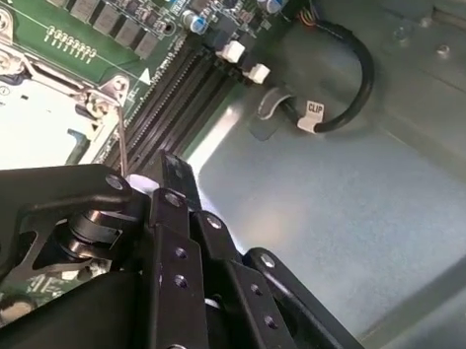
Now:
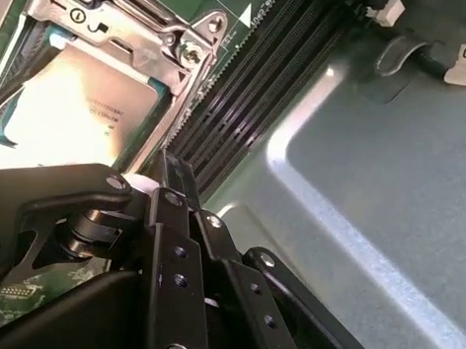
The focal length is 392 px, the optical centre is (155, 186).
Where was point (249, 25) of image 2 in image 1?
[149, 83]
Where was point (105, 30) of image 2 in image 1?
[26, 98]
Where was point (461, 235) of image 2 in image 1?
[301, 247]
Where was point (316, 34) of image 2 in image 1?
[208, 87]
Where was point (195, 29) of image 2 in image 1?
[102, 89]
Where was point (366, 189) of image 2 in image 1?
[247, 210]
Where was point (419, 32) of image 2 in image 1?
[287, 85]
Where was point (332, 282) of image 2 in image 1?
hidden
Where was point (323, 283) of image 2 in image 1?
hidden
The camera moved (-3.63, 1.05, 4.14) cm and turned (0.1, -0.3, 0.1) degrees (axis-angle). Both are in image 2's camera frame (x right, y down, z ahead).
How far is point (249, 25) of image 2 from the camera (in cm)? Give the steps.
Match in image 1: (149, 83)
Lens distortion: small
With the camera's turn undone = (149, 83) rotated by (-0.1, 0.3, -0.1) degrees = (151, 84)
Parallax in x = 151 - 249 = -98 px
Pixels from centre = 151 - 155 = -4 px
Depth = (focal length * move right - pixels from centre * move ahead) / parallax = (392 * (-3.63) - (-4) * 4.14) / (-98) = (-1422.96 - (-16.56)) / (-98) = -1406.4 / (-98) = 14.4 cm
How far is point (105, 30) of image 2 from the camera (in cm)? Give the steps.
Match in image 1: (26, 98)
Lens distortion: small
With the camera's turn undone = (26, 98) rotated by (-0.1, 0.3, -0.1) degrees = (28, 99)
Parallax in x = 28 - 105 = -77 px
Pixels from centre = 28 - 155 = -127 px
Depth = (focal length * move right - pixels from centre * move ahead) / parallax = (392 * (-3.63) - (-127) * 4.14) / (-77) = (-1422.96 - (-525.78)) / (-77) = -897.18 / (-77) = 11.7 cm
